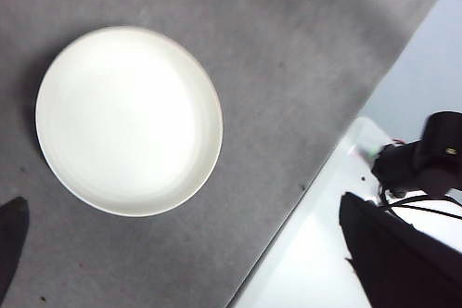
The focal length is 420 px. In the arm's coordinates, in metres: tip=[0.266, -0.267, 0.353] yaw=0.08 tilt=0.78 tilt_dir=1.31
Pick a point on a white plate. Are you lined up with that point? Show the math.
White plate: at (128, 118)
Going straight down, the gripper lands at: (84, 249)
Gap right in the image ≈ 0.035 m
Gap up in the image ≈ 0.138 m
Image right, in the arm's axes = (cos(yaw), sin(yaw)) = (cos(0.08), sin(0.08)) = (0.997, 0.080)
Image up, in the arm's axes = (-sin(yaw), cos(yaw)) = (-0.080, 0.997)
Move = gap right × image right + gap up × image up = 0.035 × (0.997, 0.080) + 0.138 × (-0.080, 0.997) = (0.024, 0.140) m
Goal = tip + move = (0.266, -0.267) + (0.024, 0.140) = (0.290, -0.127) m
Distance to move = √(0.024² + 0.140²) = 0.142 m
Lined up (within 0.02 m)? 0.142 ≥ 0.02, so no
